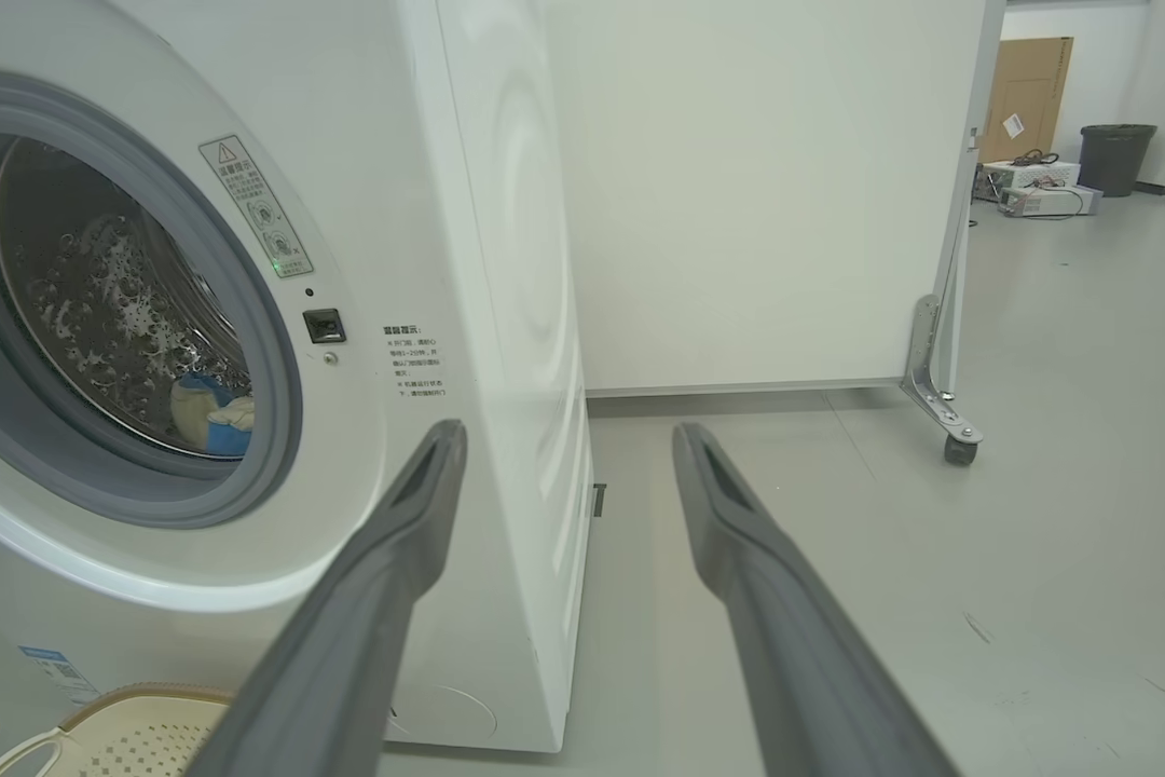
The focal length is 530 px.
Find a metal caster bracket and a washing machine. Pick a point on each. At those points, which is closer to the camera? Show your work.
Metal caster bracket: pixel (963, 435), depth ≈ 82.5 cm
Washing machine: pixel (216, 262), depth ≈ 30.0 cm
Comparison: 30.0 < 82.5
Closer to the camera: washing machine
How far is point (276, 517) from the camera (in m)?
0.411
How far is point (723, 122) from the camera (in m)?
0.808
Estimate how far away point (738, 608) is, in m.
0.078
